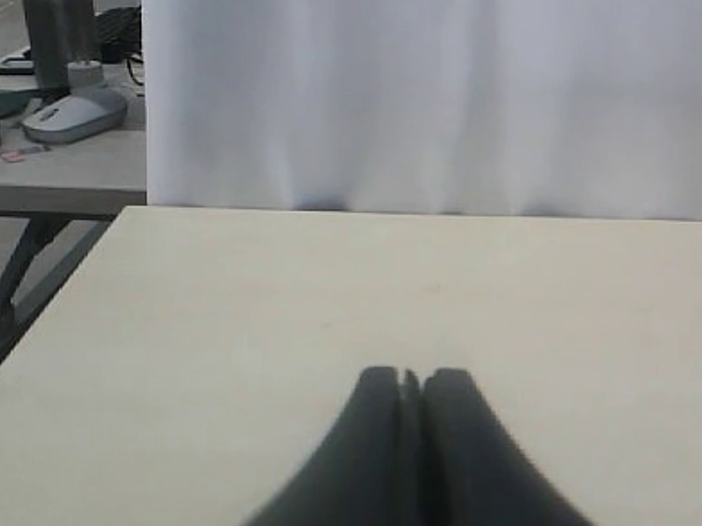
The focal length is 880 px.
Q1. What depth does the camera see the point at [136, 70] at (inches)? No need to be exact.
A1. About 46 in.

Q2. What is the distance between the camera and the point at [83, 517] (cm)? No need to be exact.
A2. The point at [83, 517] sits about 42 cm away.

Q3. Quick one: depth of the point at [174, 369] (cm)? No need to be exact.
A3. Close to 53 cm.

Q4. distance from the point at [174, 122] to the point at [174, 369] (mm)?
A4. Around 231 mm.

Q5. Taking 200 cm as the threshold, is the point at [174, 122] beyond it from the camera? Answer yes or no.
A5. no

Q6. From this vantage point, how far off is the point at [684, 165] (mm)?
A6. Looks like 664 mm.

